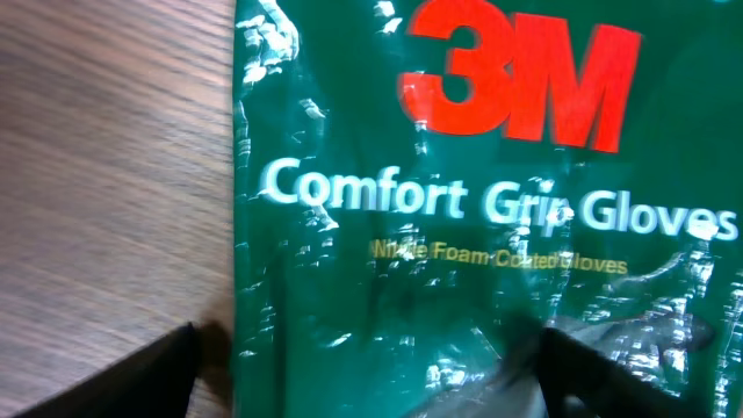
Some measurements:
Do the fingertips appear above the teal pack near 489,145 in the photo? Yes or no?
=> no
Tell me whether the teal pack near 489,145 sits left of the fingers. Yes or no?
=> no
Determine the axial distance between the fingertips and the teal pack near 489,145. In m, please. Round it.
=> around 0.02 m
